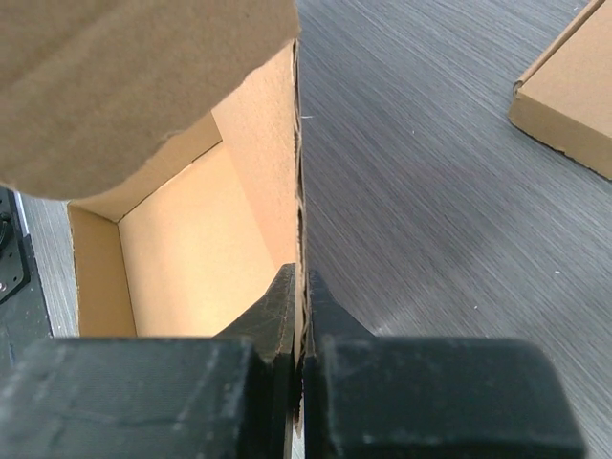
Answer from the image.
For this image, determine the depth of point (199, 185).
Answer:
about 38.9 cm
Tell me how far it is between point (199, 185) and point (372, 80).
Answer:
about 20.1 cm
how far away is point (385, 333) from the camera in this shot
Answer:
about 28.3 cm
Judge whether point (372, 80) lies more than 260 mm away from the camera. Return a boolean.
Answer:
true
